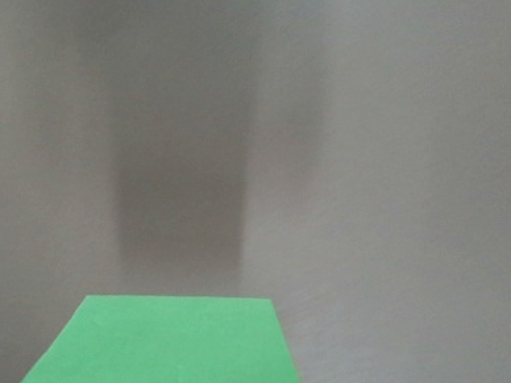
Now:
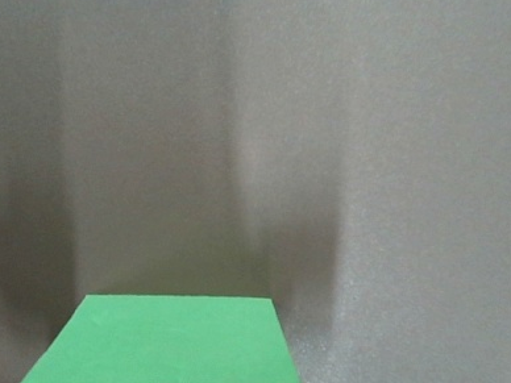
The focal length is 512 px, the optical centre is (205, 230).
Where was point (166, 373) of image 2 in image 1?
moved
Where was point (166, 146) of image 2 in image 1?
[27, 332]
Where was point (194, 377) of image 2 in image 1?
moved
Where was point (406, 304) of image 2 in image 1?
out of view
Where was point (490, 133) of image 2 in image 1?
hidden
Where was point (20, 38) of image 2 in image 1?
out of view
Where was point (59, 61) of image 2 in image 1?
out of view
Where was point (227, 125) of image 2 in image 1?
[59, 324]
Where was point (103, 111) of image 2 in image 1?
out of view
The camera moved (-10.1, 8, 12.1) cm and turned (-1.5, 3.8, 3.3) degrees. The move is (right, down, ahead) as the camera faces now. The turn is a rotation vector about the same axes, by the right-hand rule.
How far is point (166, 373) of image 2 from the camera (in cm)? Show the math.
Match in image 1: it moved, so can't triangulate
Depth by eye: about 11.3 cm
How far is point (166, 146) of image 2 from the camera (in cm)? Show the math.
Match in image 1: (27, 332)
Lens distortion: small
Without the rotation = (27, 332) rotated by (1.5, -3.8, -3.3) degrees = (-5, 332)
Parallax in y = 332 - 146 = 186 px
Pixels from centre = 332 - 230 = 102 px
Depth = (focal length * move down - pixels from centre * move ahead) / parallax = (512 * 8 - 102 * 12.1) / 186 = (4096 - 1234.2) / 186 = 2861.8 / 186 = 15.4 cm
